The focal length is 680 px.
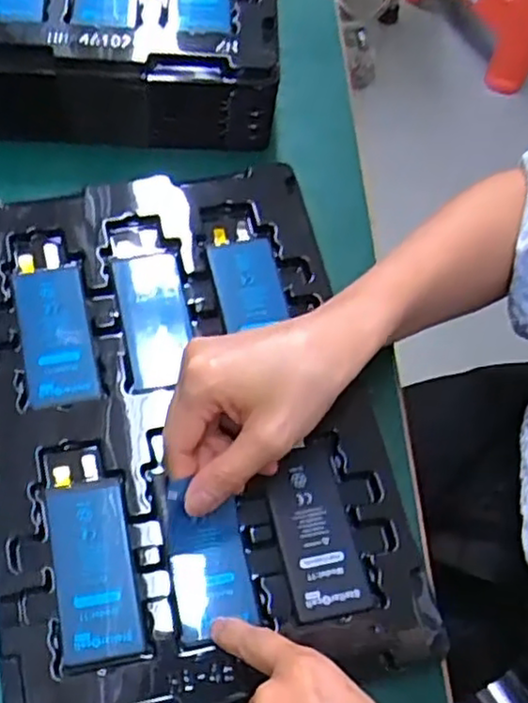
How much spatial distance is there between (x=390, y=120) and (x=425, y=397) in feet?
3.483

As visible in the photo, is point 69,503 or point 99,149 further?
point 99,149

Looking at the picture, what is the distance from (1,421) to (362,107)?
1.314m

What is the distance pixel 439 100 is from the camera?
1.555 metres

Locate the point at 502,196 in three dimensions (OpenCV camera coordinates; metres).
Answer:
(0.144, -0.092, 0.453)

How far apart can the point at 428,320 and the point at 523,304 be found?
0.065 metres

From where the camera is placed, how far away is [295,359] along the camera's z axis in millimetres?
340

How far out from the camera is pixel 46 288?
1.390 feet

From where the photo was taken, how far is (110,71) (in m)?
0.464

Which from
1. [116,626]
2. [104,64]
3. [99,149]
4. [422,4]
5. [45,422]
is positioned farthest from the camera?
[422,4]

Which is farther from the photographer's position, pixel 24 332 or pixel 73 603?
pixel 24 332

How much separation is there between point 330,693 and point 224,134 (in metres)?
0.390

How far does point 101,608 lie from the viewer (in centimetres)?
33.8

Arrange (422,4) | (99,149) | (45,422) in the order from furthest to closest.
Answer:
(422,4) → (99,149) → (45,422)

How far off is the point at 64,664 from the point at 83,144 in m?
0.362

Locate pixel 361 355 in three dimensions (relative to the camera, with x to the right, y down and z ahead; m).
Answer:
(0.048, 0.003, 0.353)

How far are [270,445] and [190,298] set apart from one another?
134 millimetres

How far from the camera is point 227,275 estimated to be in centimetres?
44.9

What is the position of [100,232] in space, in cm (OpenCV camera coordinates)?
(-10.7, -7.6, 44.9)

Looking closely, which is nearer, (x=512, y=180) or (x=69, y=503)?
(x=69, y=503)

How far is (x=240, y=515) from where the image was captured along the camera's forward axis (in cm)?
37.7

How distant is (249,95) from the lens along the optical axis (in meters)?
0.482

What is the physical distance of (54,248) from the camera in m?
0.438
